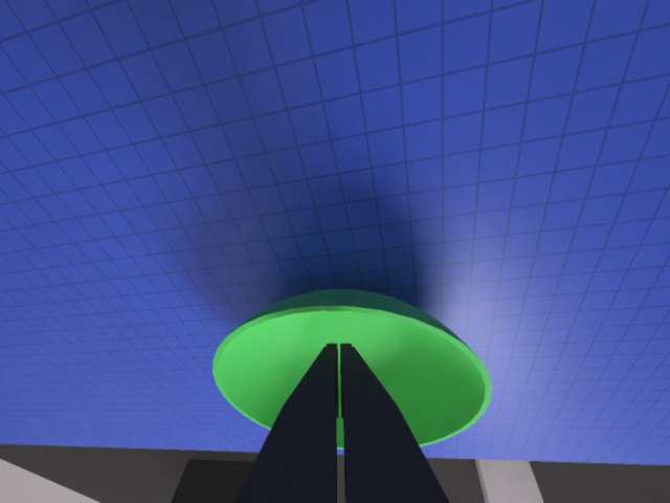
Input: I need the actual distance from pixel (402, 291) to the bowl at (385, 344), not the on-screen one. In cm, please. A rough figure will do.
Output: Roughly 5 cm.
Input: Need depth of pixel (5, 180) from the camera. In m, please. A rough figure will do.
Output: Roughly 0.15 m.
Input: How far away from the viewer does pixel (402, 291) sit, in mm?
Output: Roughly 167 mm.
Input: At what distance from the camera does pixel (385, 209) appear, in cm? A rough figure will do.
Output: Roughly 14 cm.
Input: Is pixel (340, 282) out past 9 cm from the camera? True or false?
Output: True.
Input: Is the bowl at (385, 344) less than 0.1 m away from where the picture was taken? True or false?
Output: False.
